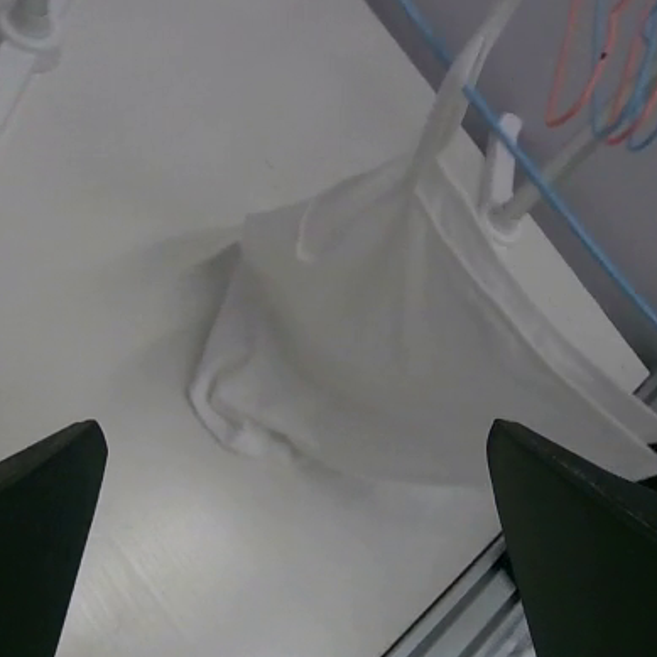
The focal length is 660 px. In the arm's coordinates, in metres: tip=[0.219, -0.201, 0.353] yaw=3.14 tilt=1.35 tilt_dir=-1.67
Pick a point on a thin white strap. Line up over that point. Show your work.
Thin white strap: at (445, 119)
Spot straight below the gripper: (93, 592)
Offset right in the image ≈ 0.094 m
Offset up in the image ≈ 0.178 m
Image right, in the arm's axes = (cos(yaw), sin(yaw)) = (cos(3.14), sin(3.14)) = (-1.000, 0.002)
Image up, in the arm's axes = (-sin(yaw), cos(yaw)) = (-0.002, -1.000)
Move = offset right * image right + offset up * image up = 0.094 * (-1.000, 0.002) + 0.178 * (-0.002, -1.000) = (-0.094, -0.178) m
New position = tip + move = (0.219, -0.201) + (-0.094, -0.178) = (0.125, -0.379) m
Length of the move = sqrt((-0.094)^2 + (-0.178)^2) = 0.201 m
Already lined up (within 0.02 m)? 0.201 >= 0.02, so no
